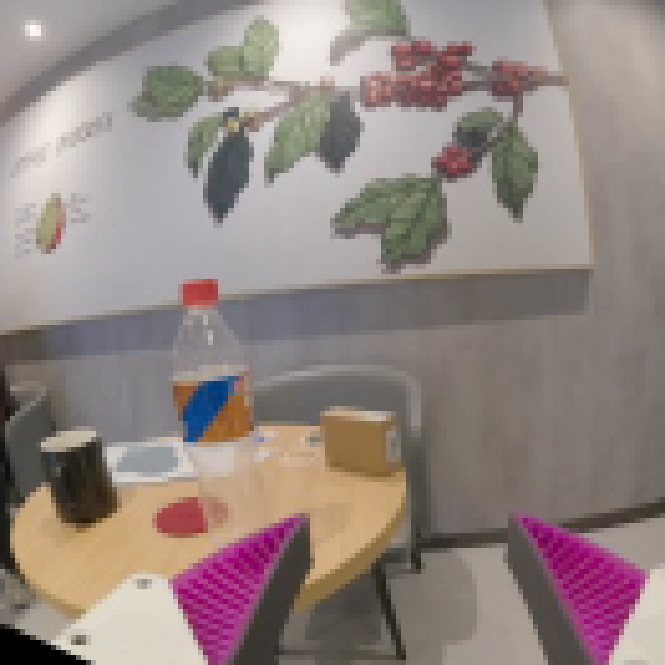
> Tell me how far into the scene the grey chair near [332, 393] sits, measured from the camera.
1.41m
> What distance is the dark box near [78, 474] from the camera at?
0.44m
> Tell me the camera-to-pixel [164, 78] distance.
1.50m
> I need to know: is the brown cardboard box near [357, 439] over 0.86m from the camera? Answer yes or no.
no
